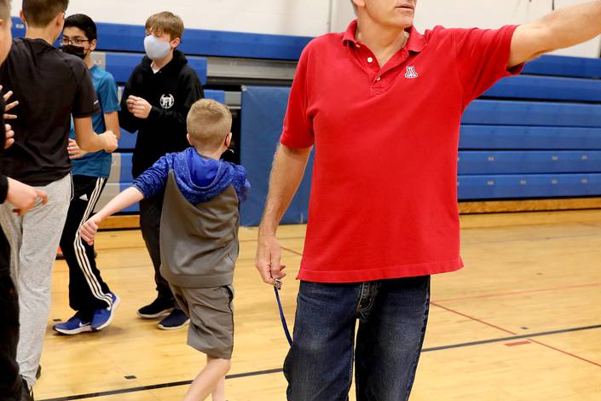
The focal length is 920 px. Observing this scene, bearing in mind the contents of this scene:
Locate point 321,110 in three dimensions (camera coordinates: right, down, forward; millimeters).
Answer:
(54, -225, 2320)

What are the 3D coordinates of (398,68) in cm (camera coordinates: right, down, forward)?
(24, -33, 229)

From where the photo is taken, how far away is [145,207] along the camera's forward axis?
4.22 m

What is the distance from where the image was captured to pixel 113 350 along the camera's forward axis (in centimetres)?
429

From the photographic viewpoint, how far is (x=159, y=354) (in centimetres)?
426

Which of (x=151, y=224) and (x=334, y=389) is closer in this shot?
(x=334, y=389)

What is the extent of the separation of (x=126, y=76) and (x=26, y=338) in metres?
3.89

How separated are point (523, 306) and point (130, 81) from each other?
2.66 m

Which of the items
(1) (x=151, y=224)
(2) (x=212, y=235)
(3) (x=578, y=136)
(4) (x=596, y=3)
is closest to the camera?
(4) (x=596, y=3)

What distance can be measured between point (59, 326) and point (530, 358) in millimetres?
2314

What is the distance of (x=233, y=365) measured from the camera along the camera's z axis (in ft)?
13.7

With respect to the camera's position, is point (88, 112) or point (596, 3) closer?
point (596, 3)

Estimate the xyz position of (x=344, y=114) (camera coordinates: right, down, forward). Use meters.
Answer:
(0.11, -0.21, 2.28)

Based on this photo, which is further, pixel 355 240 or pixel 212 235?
pixel 212 235

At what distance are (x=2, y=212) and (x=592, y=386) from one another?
2.65 m

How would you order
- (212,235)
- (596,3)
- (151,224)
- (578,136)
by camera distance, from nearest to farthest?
(596,3) → (212,235) → (151,224) → (578,136)

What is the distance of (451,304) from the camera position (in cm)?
549

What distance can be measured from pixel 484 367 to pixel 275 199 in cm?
218

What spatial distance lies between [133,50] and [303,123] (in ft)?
17.2

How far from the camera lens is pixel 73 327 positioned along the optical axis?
14.8ft

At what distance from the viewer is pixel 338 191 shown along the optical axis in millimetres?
2308

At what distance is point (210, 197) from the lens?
10.4 feet

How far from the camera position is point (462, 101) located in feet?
7.67
